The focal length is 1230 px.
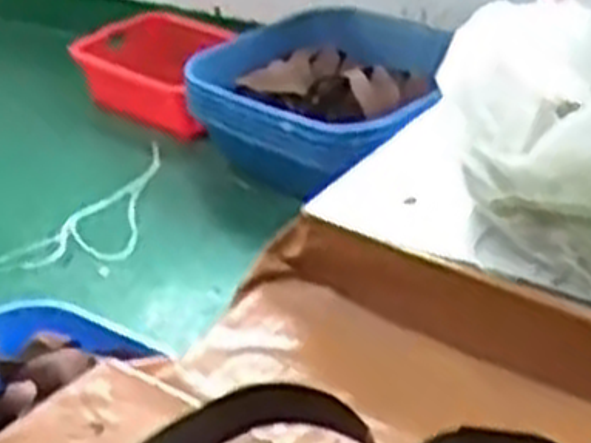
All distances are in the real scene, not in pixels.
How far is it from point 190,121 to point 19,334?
42.75 inches

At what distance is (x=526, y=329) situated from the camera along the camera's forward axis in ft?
3.338

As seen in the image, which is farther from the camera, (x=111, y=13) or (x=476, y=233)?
(x=111, y=13)

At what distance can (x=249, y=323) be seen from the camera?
112.9 cm

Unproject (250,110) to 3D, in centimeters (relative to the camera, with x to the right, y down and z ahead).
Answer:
(-9.0, -22.3, 247.0)

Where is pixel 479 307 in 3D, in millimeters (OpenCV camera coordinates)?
(152, 72, 1041)

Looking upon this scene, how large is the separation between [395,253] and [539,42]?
219mm

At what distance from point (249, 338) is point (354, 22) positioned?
1516 mm

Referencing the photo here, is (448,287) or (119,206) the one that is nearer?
(448,287)

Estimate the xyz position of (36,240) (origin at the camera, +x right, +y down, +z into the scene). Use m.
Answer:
(-0.505, 0.036, 2.373)

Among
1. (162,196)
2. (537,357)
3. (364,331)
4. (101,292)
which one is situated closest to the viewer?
(537,357)

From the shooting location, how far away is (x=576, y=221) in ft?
3.366

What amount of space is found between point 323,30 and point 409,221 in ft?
4.729

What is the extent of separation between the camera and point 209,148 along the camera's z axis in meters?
2.611

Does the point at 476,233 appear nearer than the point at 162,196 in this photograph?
Yes

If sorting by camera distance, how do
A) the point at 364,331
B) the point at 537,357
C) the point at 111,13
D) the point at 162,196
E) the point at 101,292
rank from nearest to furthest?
the point at 537,357, the point at 364,331, the point at 101,292, the point at 162,196, the point at 111,13

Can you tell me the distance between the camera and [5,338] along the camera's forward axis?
1.666 meters

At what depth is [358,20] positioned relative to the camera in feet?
8.290

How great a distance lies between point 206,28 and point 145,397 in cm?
177.3

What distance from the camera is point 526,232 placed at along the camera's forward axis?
3.386 ft

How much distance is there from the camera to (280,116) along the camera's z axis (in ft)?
8.022

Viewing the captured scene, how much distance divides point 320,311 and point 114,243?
1.318 meters

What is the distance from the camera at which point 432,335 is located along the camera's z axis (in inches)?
42.55
